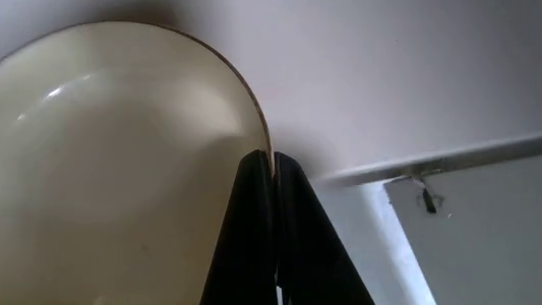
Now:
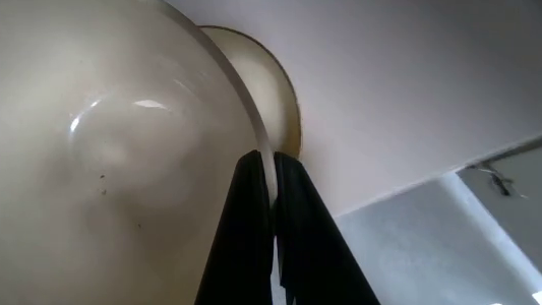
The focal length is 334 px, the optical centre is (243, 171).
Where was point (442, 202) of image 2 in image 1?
[359, 212]
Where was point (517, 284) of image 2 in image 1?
[403, 299]
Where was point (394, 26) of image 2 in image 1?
out of view
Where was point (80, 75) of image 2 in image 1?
out of view
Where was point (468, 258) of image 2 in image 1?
[369, 270]
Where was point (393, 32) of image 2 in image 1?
out of view
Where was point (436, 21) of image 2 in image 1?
out of view
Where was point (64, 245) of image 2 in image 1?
out of view
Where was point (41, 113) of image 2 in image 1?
out of view
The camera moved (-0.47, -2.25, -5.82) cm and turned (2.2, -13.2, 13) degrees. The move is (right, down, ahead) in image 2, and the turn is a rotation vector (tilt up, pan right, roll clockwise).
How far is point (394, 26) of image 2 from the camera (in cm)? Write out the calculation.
Same point in image 1: out of view, so can't triangulate
Depth by eye ≈ 21.3 cm
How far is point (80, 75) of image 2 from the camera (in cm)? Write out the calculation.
Same point in image 1: out of view, so can't triangulate
Depth by eye ≈ 17.7 cm
